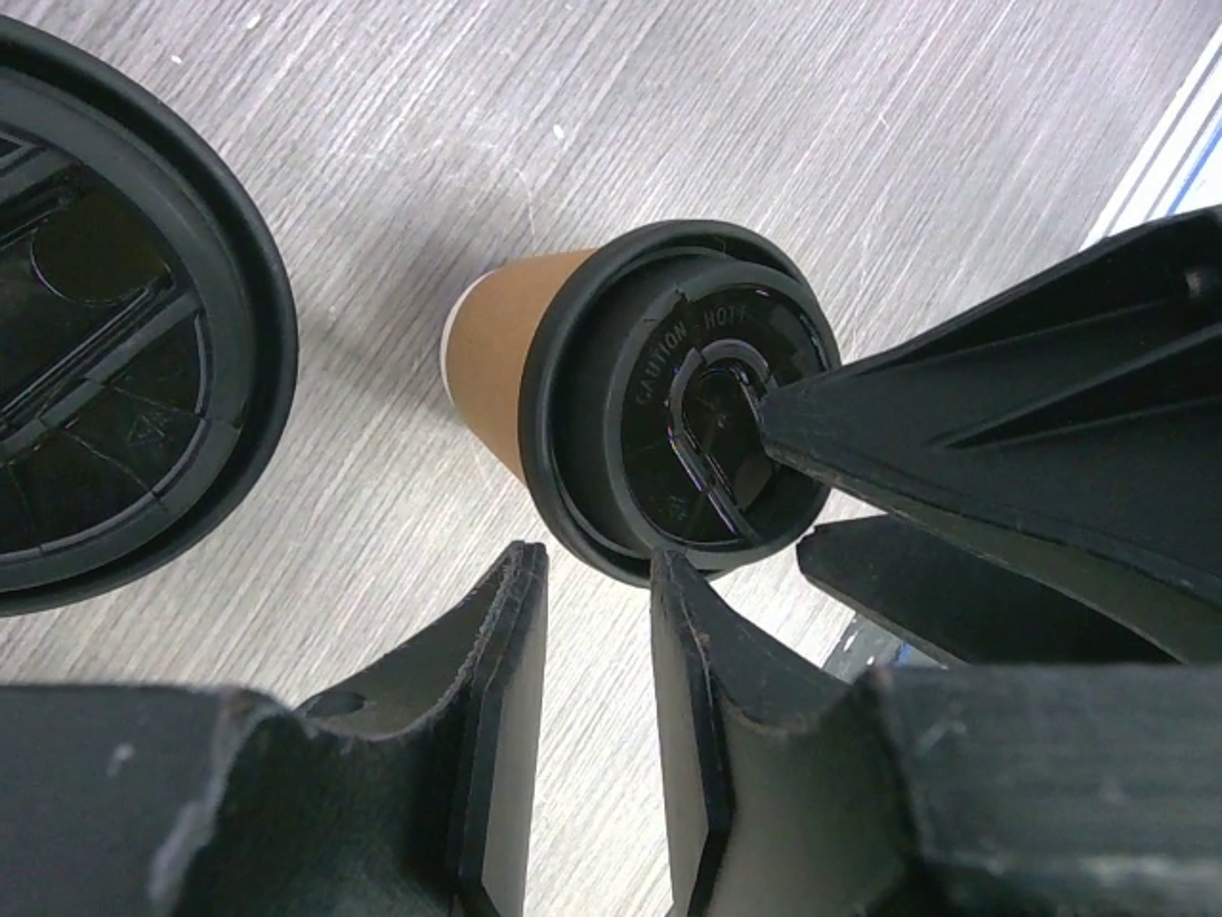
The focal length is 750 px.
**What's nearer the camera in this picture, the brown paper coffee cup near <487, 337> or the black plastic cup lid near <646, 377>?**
The black plastic cup lid

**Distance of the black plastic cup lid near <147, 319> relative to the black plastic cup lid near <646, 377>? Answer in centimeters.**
9.0 centimeters

